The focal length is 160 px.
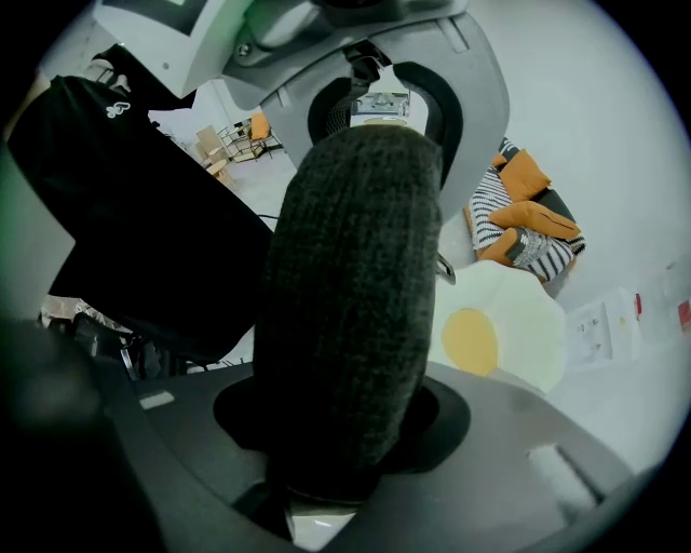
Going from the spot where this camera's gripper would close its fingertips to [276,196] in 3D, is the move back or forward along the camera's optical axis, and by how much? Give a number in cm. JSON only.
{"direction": "forward", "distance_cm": 169.8}

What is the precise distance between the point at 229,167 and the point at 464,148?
4.238m

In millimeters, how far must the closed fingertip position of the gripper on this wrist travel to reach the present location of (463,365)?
971

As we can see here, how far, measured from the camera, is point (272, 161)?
93.53 inches

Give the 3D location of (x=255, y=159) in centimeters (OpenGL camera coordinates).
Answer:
(-177.8, 228.5, -259.9)

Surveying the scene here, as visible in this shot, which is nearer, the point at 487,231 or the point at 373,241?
the point at 373,241

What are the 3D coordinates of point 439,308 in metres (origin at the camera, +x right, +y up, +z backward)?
(0.552, -0.198, -0.859)

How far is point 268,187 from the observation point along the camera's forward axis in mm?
1940

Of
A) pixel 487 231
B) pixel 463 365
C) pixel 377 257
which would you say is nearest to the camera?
pixel 377 257

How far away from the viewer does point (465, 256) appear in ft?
3.779

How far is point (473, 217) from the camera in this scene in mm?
988

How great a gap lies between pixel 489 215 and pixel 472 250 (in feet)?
1.213

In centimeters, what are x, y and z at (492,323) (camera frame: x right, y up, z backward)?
(86.6, -28.8, -73.8)

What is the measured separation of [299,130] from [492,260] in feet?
3.670

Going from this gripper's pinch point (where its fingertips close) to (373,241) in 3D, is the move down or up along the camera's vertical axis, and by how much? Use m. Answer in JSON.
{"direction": "up", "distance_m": 0.063}

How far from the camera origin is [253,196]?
1905 millimetres

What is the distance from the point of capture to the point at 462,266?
3.672 ft

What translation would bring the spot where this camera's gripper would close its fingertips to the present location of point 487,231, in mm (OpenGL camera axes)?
(945, 334, -746)

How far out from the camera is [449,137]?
0.164 ft

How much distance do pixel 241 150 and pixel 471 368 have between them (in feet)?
15.315

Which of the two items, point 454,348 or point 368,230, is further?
point 454,348

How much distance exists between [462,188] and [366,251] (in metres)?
0.074

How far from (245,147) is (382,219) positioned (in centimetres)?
411.5

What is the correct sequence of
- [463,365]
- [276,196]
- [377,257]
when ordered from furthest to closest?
[276,196], [463,365], [377,257]

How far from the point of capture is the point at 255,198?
1.864 m

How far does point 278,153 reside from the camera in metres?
2.532

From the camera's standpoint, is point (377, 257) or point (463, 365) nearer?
point (377, 257)
